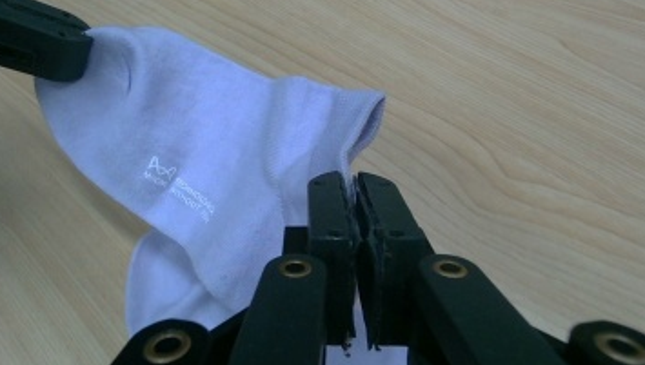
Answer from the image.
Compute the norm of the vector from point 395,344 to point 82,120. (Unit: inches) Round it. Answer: 6 inches
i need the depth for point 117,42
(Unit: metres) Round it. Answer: 0.16 metres
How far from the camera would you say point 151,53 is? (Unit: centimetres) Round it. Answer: 16 centimetres
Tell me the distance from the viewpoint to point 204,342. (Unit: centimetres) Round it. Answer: 6 centimetres
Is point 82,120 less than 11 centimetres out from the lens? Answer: no
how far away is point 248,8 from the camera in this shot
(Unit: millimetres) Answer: 301 millimetres
